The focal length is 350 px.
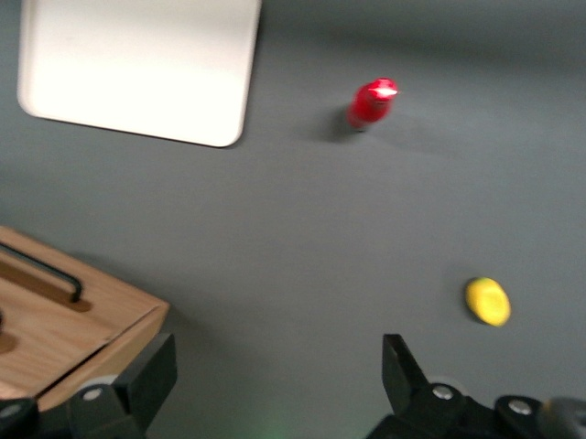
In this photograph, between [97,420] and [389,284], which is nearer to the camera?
[97,420]

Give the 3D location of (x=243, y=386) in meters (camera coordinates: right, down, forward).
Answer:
(-0.100, 0.308, 0.648)

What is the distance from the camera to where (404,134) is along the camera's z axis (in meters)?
0.59

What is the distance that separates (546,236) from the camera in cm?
60.2

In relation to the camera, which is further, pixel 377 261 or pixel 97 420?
pixel 377 261

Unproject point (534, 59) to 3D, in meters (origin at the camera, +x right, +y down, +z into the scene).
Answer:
(0.386, -0.261, 0.569)

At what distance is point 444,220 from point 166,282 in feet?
1.64

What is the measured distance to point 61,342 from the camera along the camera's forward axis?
0.42m

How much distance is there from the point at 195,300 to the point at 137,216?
18.0cm

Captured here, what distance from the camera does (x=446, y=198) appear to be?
59.9cm

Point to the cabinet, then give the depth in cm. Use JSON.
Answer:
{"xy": [69, 326], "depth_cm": 45.1}

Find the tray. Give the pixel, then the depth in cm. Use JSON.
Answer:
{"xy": [137, 69], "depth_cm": 58.5}

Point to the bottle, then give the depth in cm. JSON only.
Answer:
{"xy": [372, 101], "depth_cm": 42.3}

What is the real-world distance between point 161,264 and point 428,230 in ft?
1.54

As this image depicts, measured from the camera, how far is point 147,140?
600mm

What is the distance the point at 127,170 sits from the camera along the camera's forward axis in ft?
1.99

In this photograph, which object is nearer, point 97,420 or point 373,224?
point 97,420

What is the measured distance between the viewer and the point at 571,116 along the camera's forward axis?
57.8 cm

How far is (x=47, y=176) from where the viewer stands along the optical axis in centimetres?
61.1

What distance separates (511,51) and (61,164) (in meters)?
0.78

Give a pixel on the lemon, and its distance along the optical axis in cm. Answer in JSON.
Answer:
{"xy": [487, 301], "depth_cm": 58.5}
